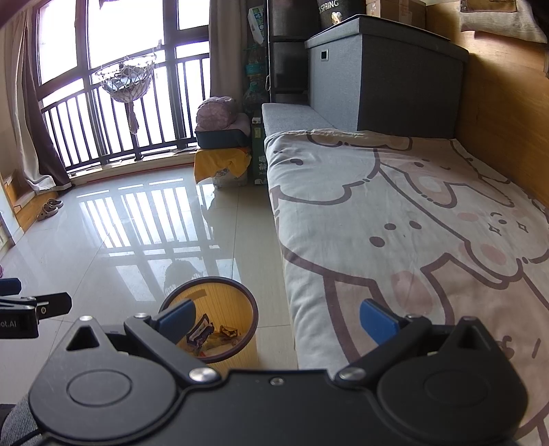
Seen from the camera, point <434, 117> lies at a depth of 23.2 inches.
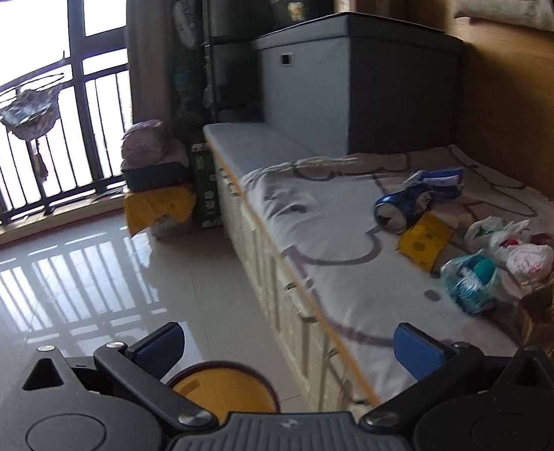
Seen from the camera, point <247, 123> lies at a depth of 49.0 inches.
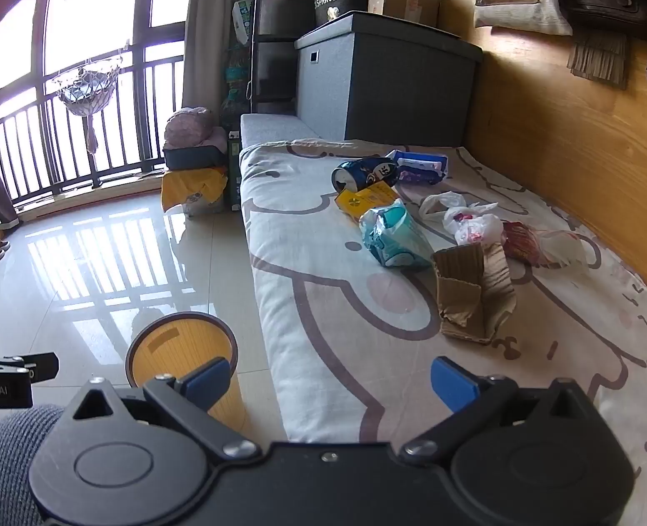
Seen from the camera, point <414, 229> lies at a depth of 11.9 inches.
